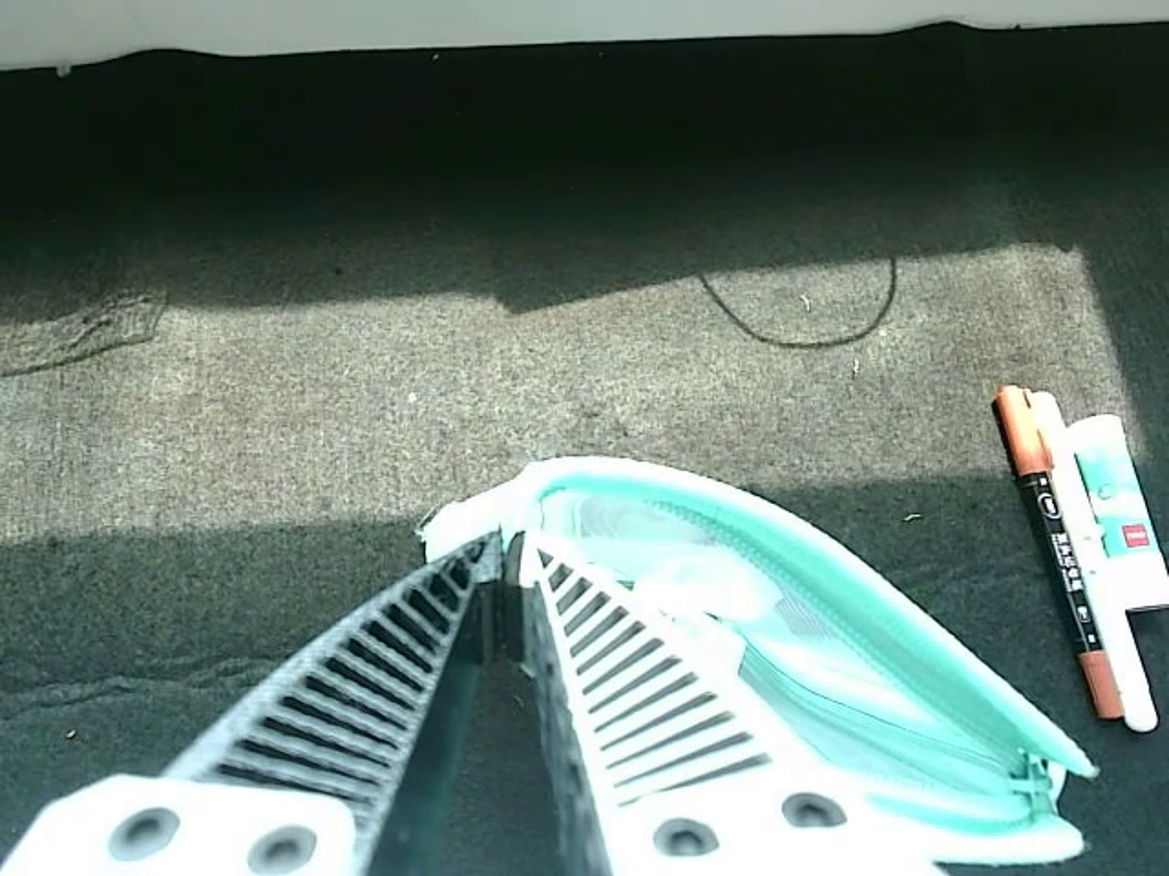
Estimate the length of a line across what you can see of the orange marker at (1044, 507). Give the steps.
True size: about 12.1 cm
Edges: (1009, 385), (1105, 718)
Apparent size = sqrt((1105 - 1009)^2 + (718 - 385)^2) = 347 px
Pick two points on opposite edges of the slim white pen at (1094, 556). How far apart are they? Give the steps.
True size: about 12.3 cm
Edges: (1044, 393), (1148, 731)
Apparent size = sqrt((1148 - 1044)^2 + (731 - 393)^2) = 354 px
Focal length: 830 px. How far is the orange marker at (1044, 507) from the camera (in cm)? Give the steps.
Distance from the camera = focal length * true size / apparent size = 830 * 12.1 / 347 = 28.9 cm
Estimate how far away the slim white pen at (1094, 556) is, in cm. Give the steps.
Distance from the camera = focal length * true size / apparent size = 830 * 12.3 / 354 = 28.8 cm
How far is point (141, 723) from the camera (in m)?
0.268
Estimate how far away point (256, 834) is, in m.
0.070
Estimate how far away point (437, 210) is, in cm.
30.4
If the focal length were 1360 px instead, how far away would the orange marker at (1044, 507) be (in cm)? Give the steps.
Distance from the camera = focal length * true size / apparent size = 1360 * 12.1 / 347 = 47.4 cm
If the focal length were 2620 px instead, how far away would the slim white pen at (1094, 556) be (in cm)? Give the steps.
Distance from the camera = focal length * true size / apparent size = 2620 * 12.3 / 354 = 91.0 cm
